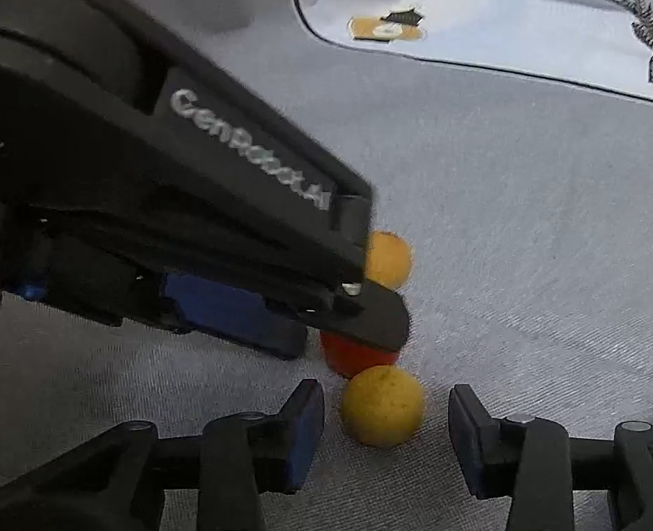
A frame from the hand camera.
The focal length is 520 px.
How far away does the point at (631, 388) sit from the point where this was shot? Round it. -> about 17 cm
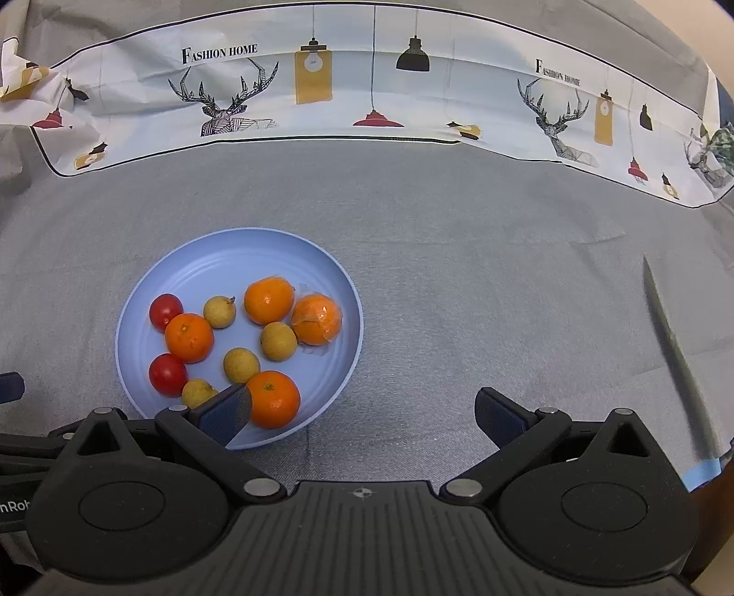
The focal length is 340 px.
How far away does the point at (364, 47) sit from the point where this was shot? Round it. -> about 45 cm
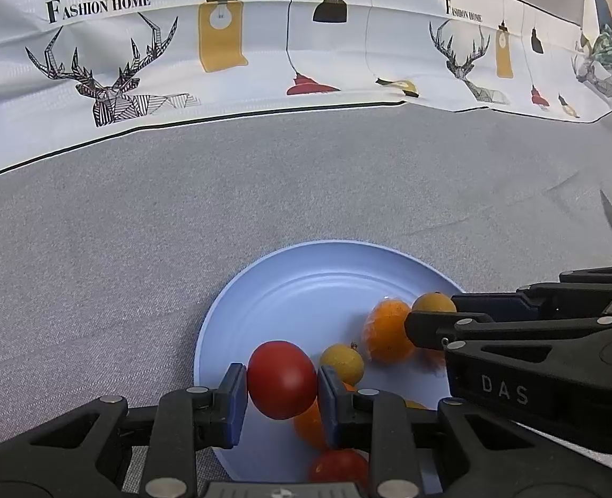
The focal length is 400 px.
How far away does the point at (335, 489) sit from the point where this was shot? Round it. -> about 6 cm
